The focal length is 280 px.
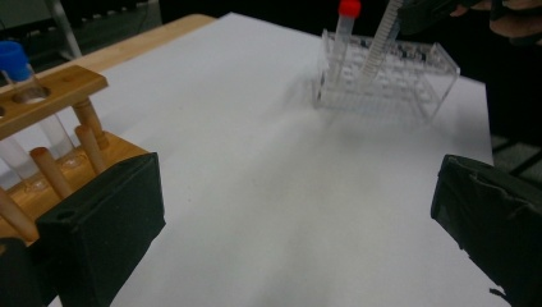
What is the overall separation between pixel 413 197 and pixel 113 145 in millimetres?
294

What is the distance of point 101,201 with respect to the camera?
0.061 m

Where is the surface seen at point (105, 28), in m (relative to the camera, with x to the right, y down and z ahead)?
(-1.166, -0.882, 1.940)

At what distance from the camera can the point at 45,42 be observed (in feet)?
5.556

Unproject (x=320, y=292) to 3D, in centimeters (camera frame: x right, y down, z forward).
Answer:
(3.5, 9.9, 19.7)

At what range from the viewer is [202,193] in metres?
0.251

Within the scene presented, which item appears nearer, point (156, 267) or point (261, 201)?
point (156, 267)

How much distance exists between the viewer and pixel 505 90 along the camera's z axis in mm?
993

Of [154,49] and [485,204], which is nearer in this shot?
[485,204]

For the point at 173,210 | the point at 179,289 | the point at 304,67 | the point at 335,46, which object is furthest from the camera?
the point at 304,67

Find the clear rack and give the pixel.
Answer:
[390,79]

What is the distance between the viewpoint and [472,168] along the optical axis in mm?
73

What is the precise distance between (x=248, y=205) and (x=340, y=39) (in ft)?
0.684

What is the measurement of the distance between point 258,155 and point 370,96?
175 millimetres

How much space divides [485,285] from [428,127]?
20.3cm

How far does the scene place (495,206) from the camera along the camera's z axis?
0.065 m

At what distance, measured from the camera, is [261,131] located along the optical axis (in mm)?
322

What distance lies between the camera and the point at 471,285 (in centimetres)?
21.0
